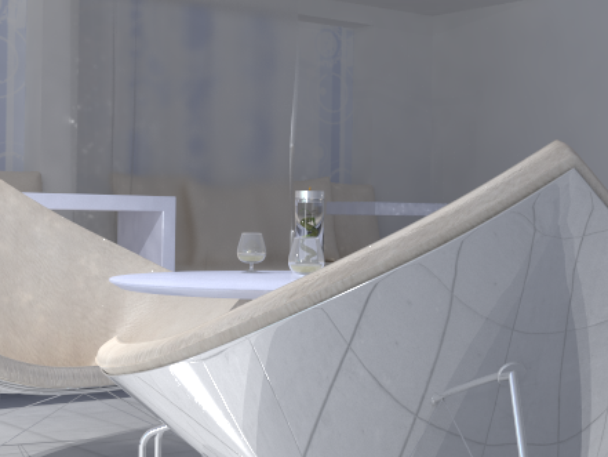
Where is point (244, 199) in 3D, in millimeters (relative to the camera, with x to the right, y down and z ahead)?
(-246, -122, 5145)

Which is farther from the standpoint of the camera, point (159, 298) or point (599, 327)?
point (159, 298)

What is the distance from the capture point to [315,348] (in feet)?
4.96

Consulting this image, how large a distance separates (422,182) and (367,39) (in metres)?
1.00

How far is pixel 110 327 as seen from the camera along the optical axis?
340 centimetres

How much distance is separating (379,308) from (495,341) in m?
0.16

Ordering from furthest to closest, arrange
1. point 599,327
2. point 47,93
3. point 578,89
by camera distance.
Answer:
point 578,89 → point 47,93 → point 599,327

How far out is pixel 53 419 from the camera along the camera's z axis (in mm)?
4038

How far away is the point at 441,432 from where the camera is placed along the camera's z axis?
5.22 feet

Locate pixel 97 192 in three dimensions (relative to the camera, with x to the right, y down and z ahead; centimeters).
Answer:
(-102, -18, 614)

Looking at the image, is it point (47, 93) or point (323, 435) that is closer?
point (323, 435)

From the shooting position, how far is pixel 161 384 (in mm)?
1632

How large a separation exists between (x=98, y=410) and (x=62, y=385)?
4.44 feet

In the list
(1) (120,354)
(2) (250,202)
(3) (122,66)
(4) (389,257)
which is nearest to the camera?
(4) (389,257)

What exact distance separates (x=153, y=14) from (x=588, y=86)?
2608 millimetres

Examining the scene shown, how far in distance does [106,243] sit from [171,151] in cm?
210

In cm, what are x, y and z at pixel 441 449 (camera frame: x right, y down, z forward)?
(18, 29, 161)

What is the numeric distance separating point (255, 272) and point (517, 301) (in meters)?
1.37

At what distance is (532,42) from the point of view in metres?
7.24

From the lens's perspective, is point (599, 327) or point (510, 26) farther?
point (510, 26)

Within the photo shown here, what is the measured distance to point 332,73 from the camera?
774cm

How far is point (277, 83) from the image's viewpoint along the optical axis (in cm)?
493

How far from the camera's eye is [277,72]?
4.94 metres
